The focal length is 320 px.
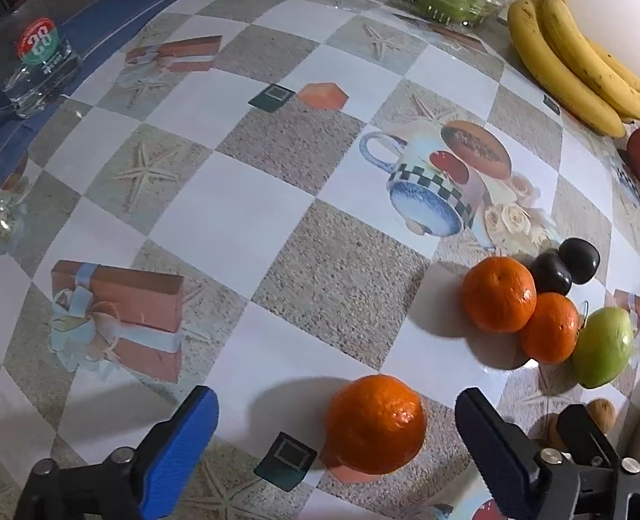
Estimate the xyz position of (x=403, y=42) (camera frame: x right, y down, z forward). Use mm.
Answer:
(64, -179, 209)

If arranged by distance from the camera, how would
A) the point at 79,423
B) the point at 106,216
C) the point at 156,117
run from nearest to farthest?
the point at 79,423 < the point at 106,216 < the point at 156,117

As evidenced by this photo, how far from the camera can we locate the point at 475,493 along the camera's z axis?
0.113 m

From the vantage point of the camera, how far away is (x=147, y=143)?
16.7cm

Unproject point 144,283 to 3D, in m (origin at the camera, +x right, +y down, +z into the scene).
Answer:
(-0.087, 0.009, 0.140)

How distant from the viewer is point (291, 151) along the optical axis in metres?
0.167

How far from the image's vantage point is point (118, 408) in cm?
11.9

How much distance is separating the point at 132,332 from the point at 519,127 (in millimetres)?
279

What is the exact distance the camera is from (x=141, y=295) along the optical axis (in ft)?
0.451

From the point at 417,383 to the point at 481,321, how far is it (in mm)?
41

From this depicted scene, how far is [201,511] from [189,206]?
0.494ft

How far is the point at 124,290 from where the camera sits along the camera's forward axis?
138 mm

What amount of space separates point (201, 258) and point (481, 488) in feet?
0.599

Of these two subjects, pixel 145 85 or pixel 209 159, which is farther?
pixel 145 85

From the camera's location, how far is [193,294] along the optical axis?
5.49 inches

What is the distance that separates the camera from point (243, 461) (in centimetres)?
11.6

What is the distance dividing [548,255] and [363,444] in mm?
136

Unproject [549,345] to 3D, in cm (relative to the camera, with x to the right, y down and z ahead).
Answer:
(10.6, 3.6, 11.5)

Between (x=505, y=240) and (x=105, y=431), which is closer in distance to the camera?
(x=105, y=431)

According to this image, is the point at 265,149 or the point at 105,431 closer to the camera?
the point at 105,431

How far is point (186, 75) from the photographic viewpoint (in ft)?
0.612

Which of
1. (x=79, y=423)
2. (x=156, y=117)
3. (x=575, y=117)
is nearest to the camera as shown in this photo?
(x=79, y=423)

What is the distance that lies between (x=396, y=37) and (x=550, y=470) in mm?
286
